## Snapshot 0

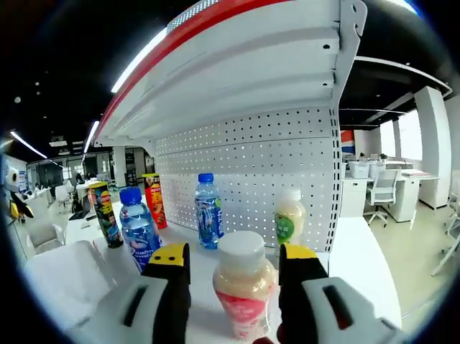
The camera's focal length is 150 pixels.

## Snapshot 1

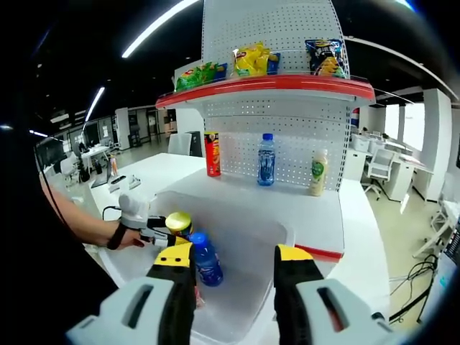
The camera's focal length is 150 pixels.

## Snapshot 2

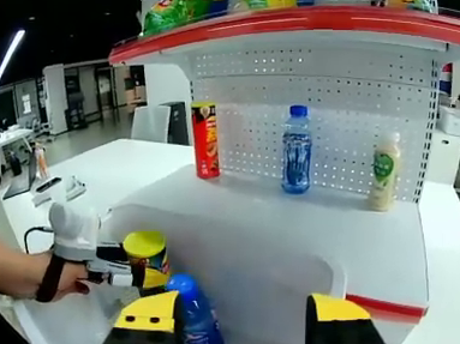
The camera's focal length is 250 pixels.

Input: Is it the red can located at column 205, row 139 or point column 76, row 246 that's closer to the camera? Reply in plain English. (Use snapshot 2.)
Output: Closer: point column 76, row 246
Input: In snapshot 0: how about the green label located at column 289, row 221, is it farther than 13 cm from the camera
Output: yes
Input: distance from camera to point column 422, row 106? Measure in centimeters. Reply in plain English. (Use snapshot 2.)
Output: Estimated at 43.6 cm.
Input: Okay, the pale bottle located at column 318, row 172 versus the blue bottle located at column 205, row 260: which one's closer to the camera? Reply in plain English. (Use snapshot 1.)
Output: The blue bottle is nearer.
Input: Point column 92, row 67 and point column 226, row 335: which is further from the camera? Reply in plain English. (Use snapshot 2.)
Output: I think point column 92, row 67.
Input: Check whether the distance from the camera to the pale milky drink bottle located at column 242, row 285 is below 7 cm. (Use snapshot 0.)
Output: no
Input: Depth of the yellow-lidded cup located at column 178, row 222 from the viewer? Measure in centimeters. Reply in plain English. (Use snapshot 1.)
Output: The camera is 35.0 cm from the yellow-lidded cup located at column 178, row 222.
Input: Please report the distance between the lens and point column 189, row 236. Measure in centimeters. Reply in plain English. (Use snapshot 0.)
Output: That's 44.8 cm.
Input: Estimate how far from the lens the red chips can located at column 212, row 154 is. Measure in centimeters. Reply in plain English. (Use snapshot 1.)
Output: About 67.9 cm.
